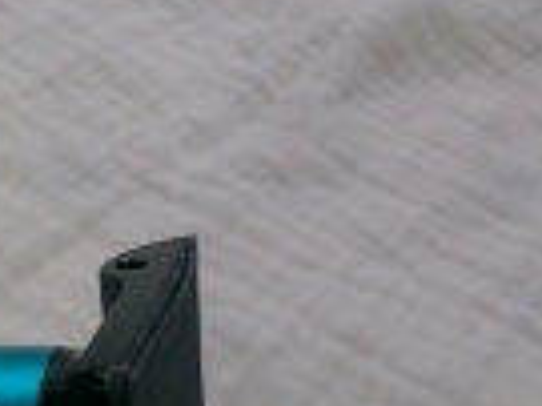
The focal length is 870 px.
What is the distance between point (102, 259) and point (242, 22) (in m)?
0.087

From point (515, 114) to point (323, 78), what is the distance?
50mm

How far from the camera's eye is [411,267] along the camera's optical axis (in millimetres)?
185

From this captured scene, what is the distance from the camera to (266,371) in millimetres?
163

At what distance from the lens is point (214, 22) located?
0.234 m

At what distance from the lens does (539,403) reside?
165 mm

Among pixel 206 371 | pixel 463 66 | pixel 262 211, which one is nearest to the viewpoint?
pixel 206 371

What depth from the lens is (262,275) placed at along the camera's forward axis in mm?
179

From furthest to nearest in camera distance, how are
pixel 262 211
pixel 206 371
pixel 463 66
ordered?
pixel 463 66 > pixel 262 211 > pixel 206 371

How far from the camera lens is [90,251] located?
0.178 meters

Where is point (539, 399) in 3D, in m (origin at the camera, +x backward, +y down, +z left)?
(-0.166, 0.038, -0.053)

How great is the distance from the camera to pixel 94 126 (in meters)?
0.203

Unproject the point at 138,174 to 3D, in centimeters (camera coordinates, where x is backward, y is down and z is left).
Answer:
(-19.4, -0.6, 2.9)

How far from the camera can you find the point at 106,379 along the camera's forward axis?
0.073m

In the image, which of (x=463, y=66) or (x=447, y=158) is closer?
(x=447, y=158)

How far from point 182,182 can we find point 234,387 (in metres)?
0.053

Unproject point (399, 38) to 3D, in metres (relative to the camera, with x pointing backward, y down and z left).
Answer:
(-0.240, -0.044, -0.035)

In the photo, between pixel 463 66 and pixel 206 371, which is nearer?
pixel 206 371

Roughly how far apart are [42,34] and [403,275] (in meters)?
0.110

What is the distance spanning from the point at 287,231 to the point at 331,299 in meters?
0.020

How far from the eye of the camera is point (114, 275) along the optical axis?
0.096 metres
